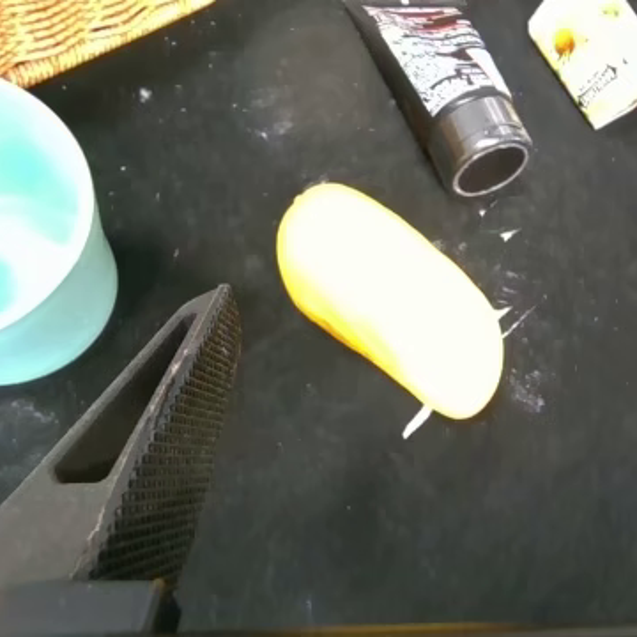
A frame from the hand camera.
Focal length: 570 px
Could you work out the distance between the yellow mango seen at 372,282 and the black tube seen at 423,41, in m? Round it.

It comes to 0.15 m.

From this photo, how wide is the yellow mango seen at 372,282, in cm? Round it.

It measures about 5 cm.

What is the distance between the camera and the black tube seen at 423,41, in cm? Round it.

Close to 30 cm.

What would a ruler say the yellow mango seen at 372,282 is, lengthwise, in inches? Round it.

Approximately 5 in.

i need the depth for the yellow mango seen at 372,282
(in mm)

It's roughly 233 mm from the lens.

